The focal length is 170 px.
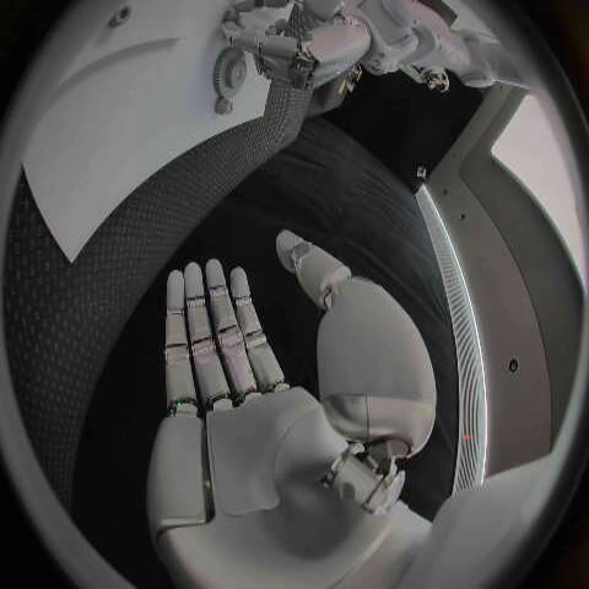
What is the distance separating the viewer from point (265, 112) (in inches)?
11.14

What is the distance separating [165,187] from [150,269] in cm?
10.2

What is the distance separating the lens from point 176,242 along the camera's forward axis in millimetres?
233

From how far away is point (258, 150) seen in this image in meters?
0.365

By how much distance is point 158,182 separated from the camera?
0.142m

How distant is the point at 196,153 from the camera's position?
0.180 metres

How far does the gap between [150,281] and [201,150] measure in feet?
0.588

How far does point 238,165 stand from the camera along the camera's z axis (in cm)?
31.6

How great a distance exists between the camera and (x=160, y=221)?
0.578ft

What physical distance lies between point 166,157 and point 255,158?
302 millimetres

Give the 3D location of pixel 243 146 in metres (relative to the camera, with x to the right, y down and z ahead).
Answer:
(-0.101, -0.253, 0.290)

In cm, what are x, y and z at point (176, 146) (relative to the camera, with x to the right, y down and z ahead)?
(-13.8, -14.2, 13.8)

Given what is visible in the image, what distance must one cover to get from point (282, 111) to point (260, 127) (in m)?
0.120

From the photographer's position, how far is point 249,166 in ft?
1.212

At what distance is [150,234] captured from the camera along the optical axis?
0.167 metres

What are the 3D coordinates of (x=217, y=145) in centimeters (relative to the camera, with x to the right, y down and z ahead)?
(-12.0, -19.5, 21.2)
